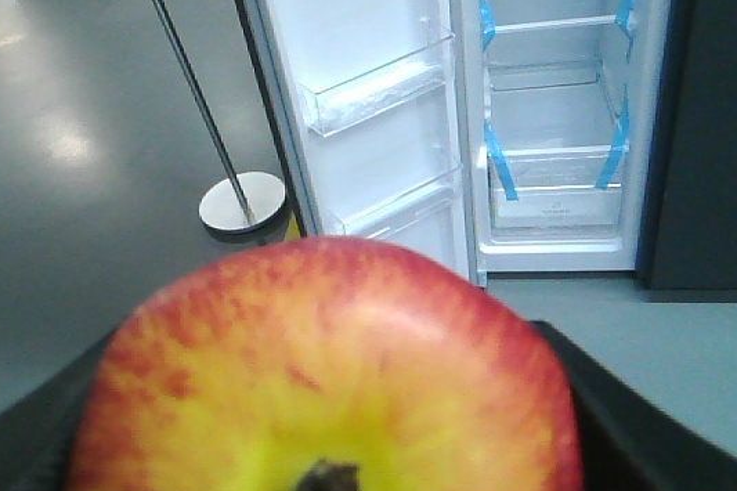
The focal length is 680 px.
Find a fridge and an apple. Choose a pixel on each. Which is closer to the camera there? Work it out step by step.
Fridge: at (459, 42), depth ≈ 119.6 cm
Apple: at (318, 392), depth ≈ 8.3 cm
Comparison: 8.3 < 119.6
Answer: apple
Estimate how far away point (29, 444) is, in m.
0.08
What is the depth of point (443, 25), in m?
1.15
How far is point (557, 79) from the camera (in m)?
1.75
